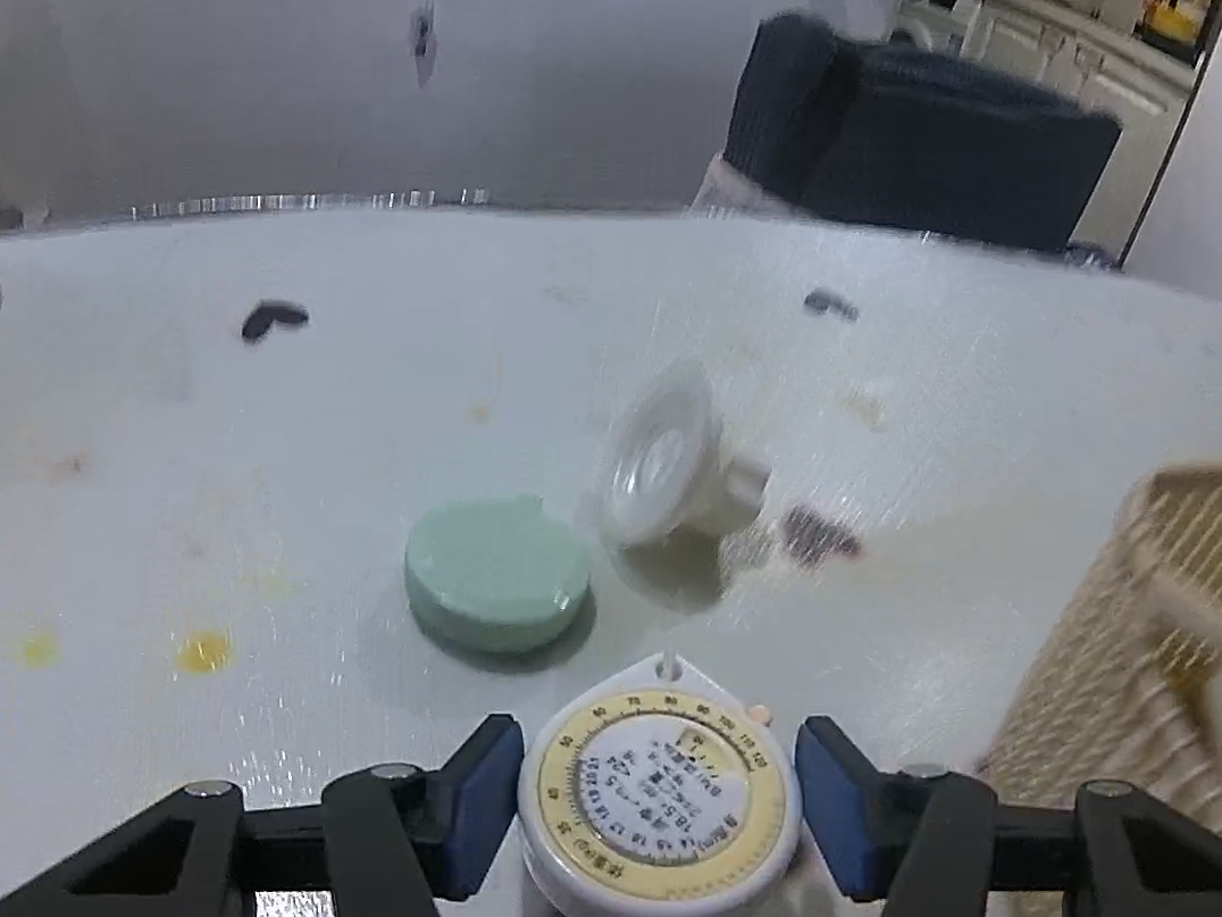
Query: The suction cup is fixed. To meet it, should the dial tape go farther from the camera or closer to the camera? Reply with one of those two words.
Result: farther
Query: Does the green disc have a width smaller than 0.031 metres?
Result: No
Query: Looking at the green disc, would the dial tape have to come closer to the camera or go farther from it to end up there?
Result: farther
